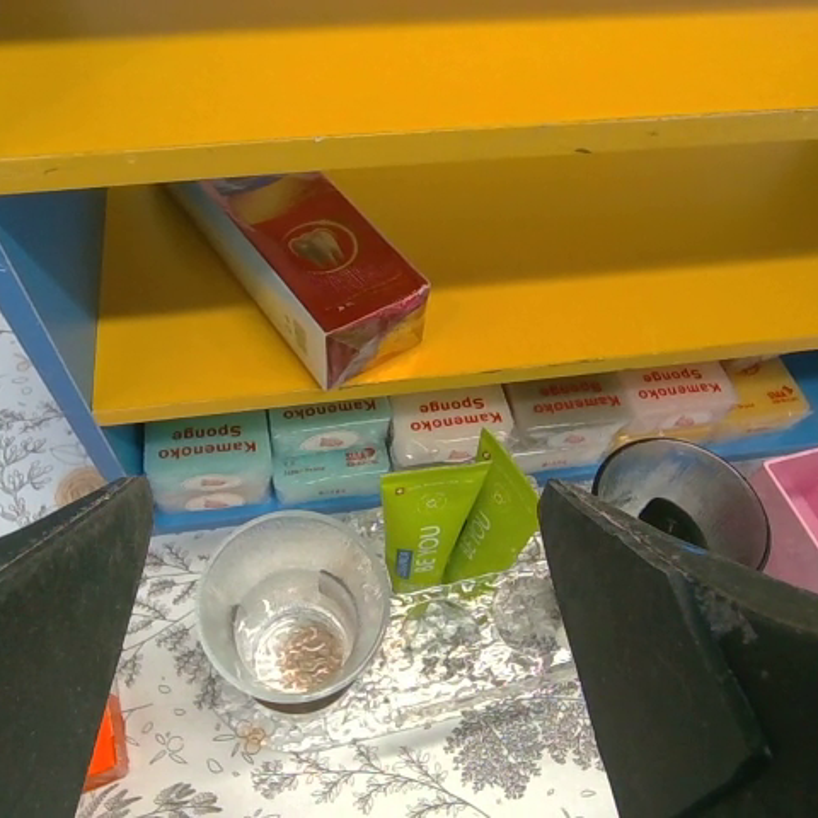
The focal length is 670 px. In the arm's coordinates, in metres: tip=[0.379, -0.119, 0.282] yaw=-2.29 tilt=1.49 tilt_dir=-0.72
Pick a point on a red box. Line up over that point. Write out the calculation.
Red box: at (307, 256)
Spot straight below the gripper: (326, 698)
Gap right in the image ≈ -0.016 m
Gap up in the image ≈ 0.158 m
Image right, in the arm's axes = (cos(yaw), sin(yaw)) = (cos(-2.29), sin(-2.29)) = (-0.659, -0.752)
Image up, in the arm's axes = (-sin(yaw), cos(yaw)) = (0.752, -0.659)
Move = gap right × image right + gap up × image up = -0.016 × (-0.659, -0.752) + 0.158 × (0.752, -0.659) = (0.129, -0.092) m
Goal = tip + move = (0.379, -0.119) + (0.129, -0.092) = (0.508, -0.211) m
Distance to move = √(0.129² + (-0.092)²) = 0.158 m
Lined up before the move (within 0.02 m)? 0.158 ≥ 0.02, so no
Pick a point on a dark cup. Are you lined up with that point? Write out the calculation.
Dark cup: at (682, 495)
Spot straight below the gripper: (326, 698)
Gap right in the image ≈ 0.184 m
Gap up in the image ≈ 0.098 m
Image right, in the arm's axes = (cos(yaw), sin(yaw)) = (cos(-2.29), sin(-2.29)) = (-0.659, -0.752)
Image up, in the arm's axes = (-sin(yaw), cos(yaw)) = (0.752, -0.659)
Move = gap right × image right + gap up × image up = 0.184 × (-0.659, -0.752) + 0.098 × (0.752, -0.659) = (-0.048, -0.203) m
Goal = tip + move = (0.379, -0.119) + (-0.048, -0.203) = (0.331, -0.322) m
Distance to move = √((-0.048)² + (-0.203)²) = 0.209 m
Lined up (within 0.02 m)? 0.209 ≥ 0.02, so no
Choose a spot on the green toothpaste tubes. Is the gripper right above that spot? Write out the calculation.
Green toothpaste tubes: at (460, 520)
Spot straight below the gripper: (326, 698)
Gap right in the image ≈ 0.058 m
Gap up in the image ≈ 0.066 m
Image right, in the arm's axes = (cos(yaw), sin(yaw)) = (cos(-2.29), sin(-2.29)) = (-0.659, -0.752)
Image up, in the arm's axes = (-sin(yaw), cos(yaw)) = (0.752, -0.659)
Move = gap right × image right + gap up × image up = 0.058 × (-0.659, -0.752) + 0.066 × (0.752, -0.659) = (0.011, -0.087) m
Goal = tip + move = (0.379, -0.119) + (0.011, -0.087) = (0.390, -0.206) m
Distance to move = √(0.011² + (-0.087)²) = 0.088 m
Lined up (within 0.02 m)? 0.088 ≥ 0.02, so no
